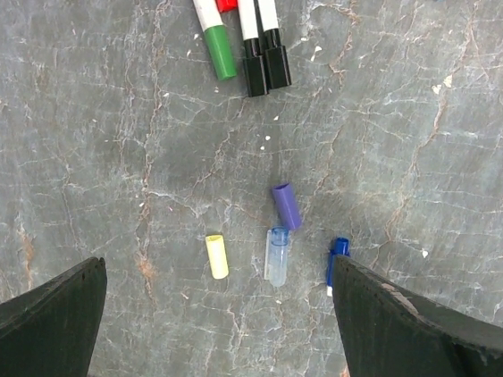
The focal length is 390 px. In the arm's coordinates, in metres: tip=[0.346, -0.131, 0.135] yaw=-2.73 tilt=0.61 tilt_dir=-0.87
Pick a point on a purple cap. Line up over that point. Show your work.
Purple cap: at (283, 191)
Spot straight below the gripper: (253, 189)
Gap right in the image ≈ 0.020 m
Gap up in the image ≈ 0.002 m
Image right, in the arm's axes = (cos(yaw), sin(yaw)) = (cos(-2.73), sin(-2.73)) = (-0.916, -0.400)
Image up, in the arm's axes = (-sin(yaw), cos(yaw)) = (0.400, -0.916)
Move = gap right × image right + gap up × image up = 0.020 × (-0.916, -0.400) + 0.002 × (0.400, -0.916) = (-0.018, -0.010) m
Target = tip + move = (0.346, -0.131) + (-0.018, -0.010) = (0.328, -0.141) m
Length of the move = √((-0.018)² + (-0.010)²) = 0.021 m
Lined up before the move (within 0.02 m)? 0.021 ≥ 0.02, so no
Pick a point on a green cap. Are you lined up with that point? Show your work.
Green cap: at (214, 35)
Spot straight below the gripper: (253, 189)
Gap right in the image ≈ -0.023 m
Gap up in the image ≈ 0.096 m
Image right, in the arm's axes = (cos(yaw), sin(yaw)) = (cos(-2.73), sin(-2.73)) = (-0.916, -0.400)
Image up, in the arm's axes = (-sin(yaw), cos(yaw)) = (0.400, -0.916)
Move = gap right × image right + gap up × image up = -0.023 × (-0.916, -0.400) + 0.096 × (0.400, -0.916) = (0.059, -0.079) m
Target = tip + move = (0.346, -0.131) + (0.059, -0.079) = (0.405, -0.210) m
Length of the move = √(0.059² + (-0.079)²) = 0.099 m
Lined up (within 0.02 m)? 0.099 ≥ 0.02, so no
